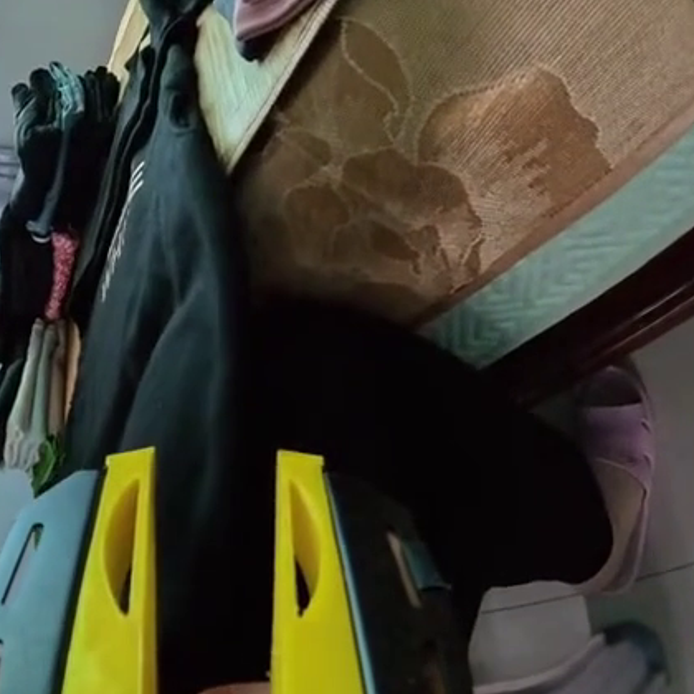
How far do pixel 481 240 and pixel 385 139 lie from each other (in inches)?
3.39

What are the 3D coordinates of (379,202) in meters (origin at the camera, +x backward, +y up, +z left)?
(-0.278, 0.086, -0.021)

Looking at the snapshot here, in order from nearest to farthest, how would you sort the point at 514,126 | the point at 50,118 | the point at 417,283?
the point at 514,126 < the point at 417,283 < the point at 50,118

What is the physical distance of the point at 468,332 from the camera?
0.384 metres

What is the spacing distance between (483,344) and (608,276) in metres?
0.119

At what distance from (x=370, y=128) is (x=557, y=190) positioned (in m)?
0.109

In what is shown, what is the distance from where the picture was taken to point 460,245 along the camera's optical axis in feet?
0.976

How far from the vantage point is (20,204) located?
3.163 ft

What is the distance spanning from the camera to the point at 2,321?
3.873ft

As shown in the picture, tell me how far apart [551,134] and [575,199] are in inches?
1.82

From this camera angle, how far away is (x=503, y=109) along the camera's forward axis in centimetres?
22.7

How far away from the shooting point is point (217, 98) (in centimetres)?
35.2

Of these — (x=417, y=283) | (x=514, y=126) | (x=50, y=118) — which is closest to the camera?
(x=514, y=126)

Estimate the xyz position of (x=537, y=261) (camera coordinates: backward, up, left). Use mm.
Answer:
(-311, 61, -129)

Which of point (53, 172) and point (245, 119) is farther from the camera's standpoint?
point (53, 172)

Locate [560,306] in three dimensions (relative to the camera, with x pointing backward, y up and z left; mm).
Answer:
(-355, 38, -167)

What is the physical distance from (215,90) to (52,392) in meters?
1.114

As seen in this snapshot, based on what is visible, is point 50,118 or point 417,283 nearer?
point 417,283

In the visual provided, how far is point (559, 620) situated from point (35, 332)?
1.495 m

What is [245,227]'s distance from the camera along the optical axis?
0.998 ft

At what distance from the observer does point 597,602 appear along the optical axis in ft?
1.953

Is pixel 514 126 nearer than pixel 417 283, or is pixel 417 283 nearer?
pixel 514 126

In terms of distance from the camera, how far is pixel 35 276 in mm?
1137
